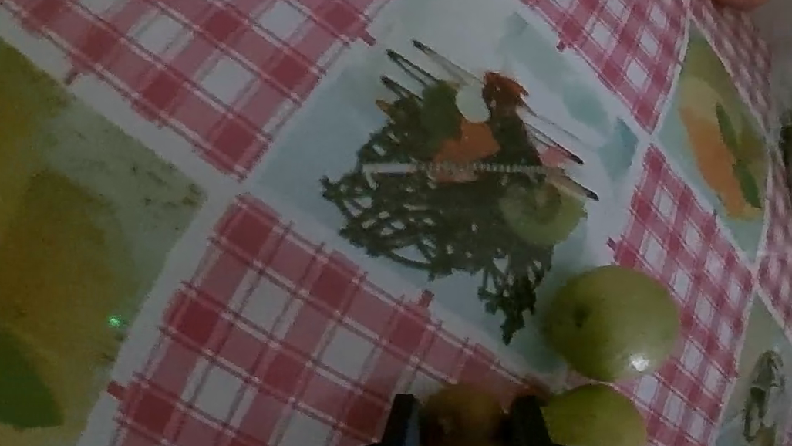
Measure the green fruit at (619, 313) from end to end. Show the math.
True span: about 3.8 cm
Edge pixels: (580, 373), (645, 274)
Span in the image = sqrt((645 - 580)^2 + (373 - 274)^2) = 118 px
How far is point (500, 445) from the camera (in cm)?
12.4
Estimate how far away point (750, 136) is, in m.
0.267
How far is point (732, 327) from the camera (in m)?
0.234
